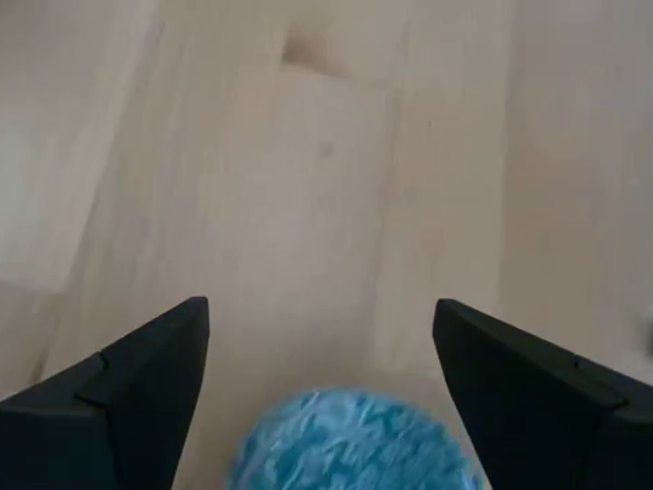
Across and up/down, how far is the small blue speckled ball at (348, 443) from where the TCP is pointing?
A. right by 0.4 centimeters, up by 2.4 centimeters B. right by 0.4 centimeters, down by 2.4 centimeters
B
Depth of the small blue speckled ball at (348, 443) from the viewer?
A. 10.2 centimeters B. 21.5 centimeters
A
